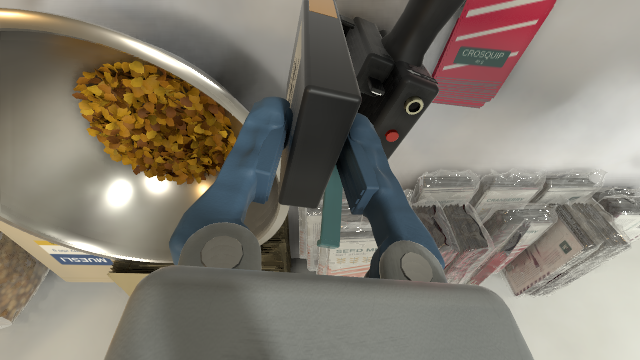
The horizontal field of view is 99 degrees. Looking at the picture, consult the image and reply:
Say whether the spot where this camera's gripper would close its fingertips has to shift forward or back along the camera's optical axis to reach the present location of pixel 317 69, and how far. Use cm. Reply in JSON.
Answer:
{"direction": "back", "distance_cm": 2.8}

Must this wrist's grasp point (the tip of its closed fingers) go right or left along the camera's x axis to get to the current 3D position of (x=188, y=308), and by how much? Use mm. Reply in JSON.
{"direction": "left", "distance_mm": 16}

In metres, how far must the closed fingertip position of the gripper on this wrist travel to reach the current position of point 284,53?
0.231

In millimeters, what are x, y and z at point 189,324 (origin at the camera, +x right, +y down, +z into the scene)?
(-19, 21, 40)

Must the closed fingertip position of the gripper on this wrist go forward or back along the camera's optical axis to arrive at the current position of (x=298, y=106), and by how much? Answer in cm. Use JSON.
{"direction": "back", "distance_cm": 2.6}

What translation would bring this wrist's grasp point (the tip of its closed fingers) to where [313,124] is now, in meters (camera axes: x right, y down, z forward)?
(0.001, 0.004, -0.028)

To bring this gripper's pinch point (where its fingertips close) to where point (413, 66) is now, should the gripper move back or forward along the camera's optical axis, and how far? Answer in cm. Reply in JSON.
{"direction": "forward", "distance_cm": 11.3}

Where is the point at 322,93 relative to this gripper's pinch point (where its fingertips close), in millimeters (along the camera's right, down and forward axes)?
(4, -4, -36)

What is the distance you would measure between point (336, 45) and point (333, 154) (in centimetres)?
4.5

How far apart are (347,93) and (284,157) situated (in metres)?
0.047

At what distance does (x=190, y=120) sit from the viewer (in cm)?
35.8

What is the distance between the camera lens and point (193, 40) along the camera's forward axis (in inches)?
11.81

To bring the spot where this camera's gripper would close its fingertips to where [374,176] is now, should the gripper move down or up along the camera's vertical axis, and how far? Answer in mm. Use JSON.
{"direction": "down", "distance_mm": 22}

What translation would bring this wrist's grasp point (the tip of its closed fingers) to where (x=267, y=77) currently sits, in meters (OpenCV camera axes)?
(-0.060, -0.101, 0.213)

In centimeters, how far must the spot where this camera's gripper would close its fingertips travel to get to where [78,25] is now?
18.1

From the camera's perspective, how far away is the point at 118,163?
1.337 ft

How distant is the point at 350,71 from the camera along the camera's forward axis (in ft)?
0.323

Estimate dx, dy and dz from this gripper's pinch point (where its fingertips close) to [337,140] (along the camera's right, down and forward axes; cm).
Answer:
(1.0, 0.9, -2.2)

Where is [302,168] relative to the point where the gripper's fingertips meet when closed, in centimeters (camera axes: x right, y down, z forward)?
(-0.3, 1.8, -1.2)

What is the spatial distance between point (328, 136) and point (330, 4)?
0.310 ft
